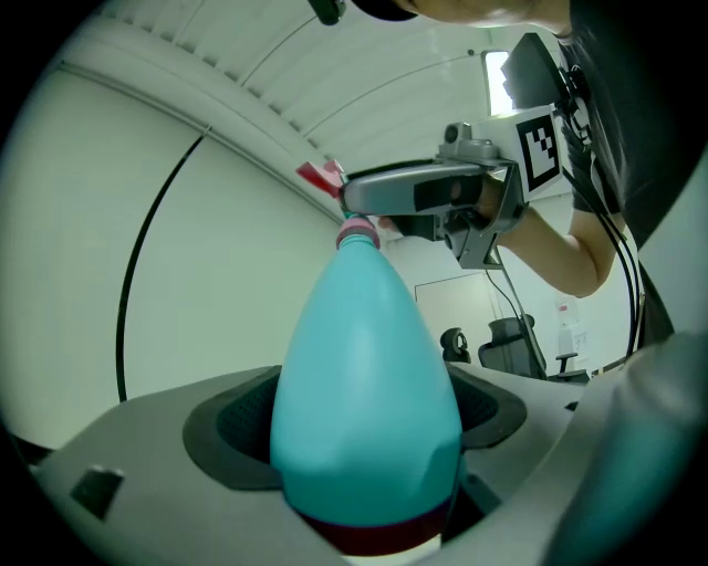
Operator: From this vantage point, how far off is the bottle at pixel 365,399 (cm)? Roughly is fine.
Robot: The depth is 5 cm.
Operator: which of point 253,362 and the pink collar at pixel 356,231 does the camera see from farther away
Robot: Point 253,362, I'd say.
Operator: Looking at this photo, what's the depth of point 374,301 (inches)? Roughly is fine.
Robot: 3 in or so.
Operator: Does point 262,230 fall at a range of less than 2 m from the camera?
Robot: yep
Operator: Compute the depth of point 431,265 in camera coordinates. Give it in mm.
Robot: Depth: 2459 mm.
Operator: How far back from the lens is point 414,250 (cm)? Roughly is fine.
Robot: Close to 266 cm.
